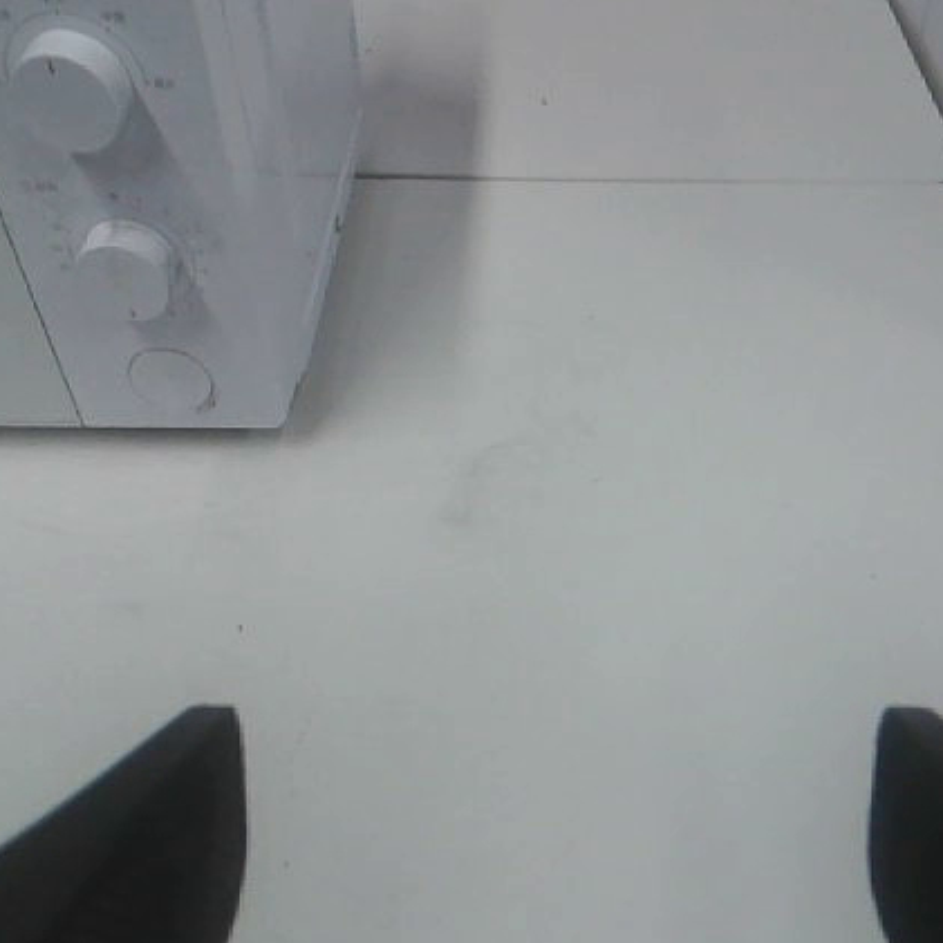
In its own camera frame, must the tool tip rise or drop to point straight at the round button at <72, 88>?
Up.

